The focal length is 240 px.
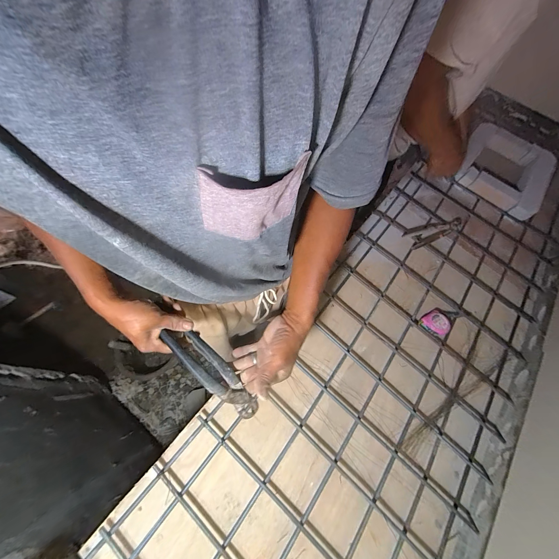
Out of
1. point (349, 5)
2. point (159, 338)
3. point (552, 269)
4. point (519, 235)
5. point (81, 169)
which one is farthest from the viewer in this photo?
point (519, 235)

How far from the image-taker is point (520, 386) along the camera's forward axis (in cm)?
59.0

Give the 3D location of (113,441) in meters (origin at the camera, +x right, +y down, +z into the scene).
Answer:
(-0.525, 0.510, 0.772)

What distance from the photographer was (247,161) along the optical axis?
0.583ft

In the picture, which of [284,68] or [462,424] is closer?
[284,68]

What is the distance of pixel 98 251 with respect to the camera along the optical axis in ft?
0.842

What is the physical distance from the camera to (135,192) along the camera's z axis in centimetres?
18.8

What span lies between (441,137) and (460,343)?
59.6 centimetres

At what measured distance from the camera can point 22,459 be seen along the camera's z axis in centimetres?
50.2

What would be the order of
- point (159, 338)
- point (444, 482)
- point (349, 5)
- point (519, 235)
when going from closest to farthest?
point (349, 5), point (159, 338), point (444, 482), point (519, 235)

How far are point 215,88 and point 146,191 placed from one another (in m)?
0.092

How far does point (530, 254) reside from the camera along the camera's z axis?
0.787 meters

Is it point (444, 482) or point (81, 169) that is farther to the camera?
point (444, 482)

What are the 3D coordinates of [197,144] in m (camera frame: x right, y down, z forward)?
(-0.054, -0.089, 0.160)

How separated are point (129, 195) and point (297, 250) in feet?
0.824

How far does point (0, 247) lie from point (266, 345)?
156.2cm

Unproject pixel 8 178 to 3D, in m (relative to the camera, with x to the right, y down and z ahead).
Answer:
(-0.185, -0.068, 0.166)

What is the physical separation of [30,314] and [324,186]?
160.3 cm

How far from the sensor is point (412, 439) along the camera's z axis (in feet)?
1.792

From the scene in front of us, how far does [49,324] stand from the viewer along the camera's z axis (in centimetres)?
119.9

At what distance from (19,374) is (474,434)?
3.883ft

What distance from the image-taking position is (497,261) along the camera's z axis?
77.5 centimetres

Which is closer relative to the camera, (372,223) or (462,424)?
(462,424)
